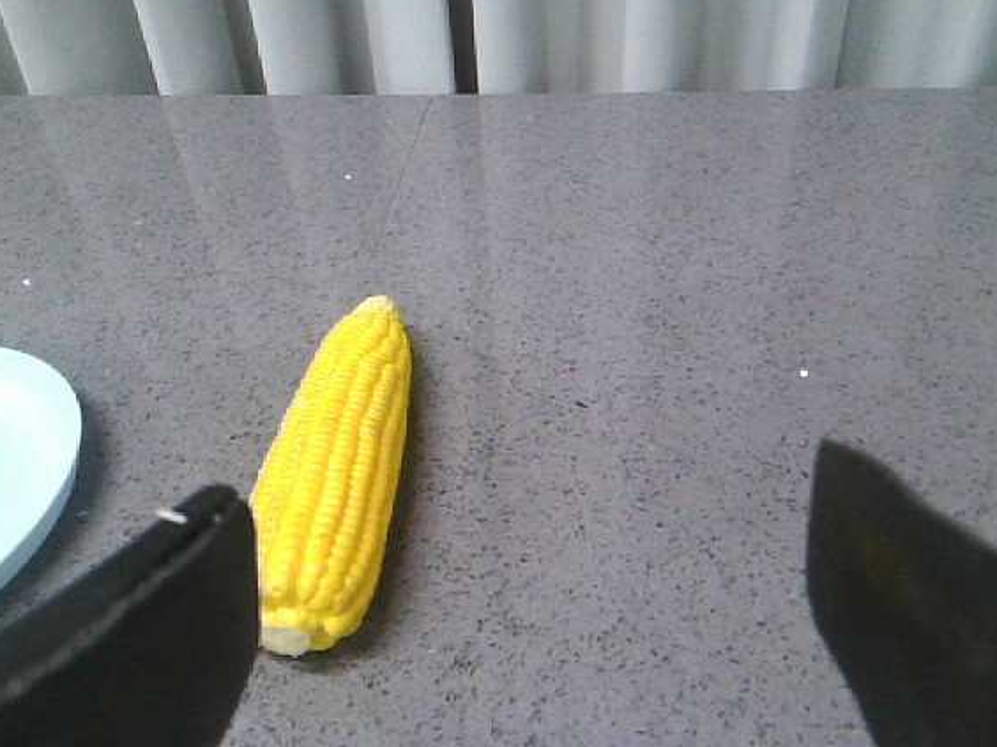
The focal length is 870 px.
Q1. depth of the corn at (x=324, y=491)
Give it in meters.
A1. 0.302 m

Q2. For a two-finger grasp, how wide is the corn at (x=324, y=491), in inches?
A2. 1.9 in

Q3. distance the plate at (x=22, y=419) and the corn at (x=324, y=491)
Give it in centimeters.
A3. 17.2 cm

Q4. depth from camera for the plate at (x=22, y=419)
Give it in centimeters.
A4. 38.4 cm

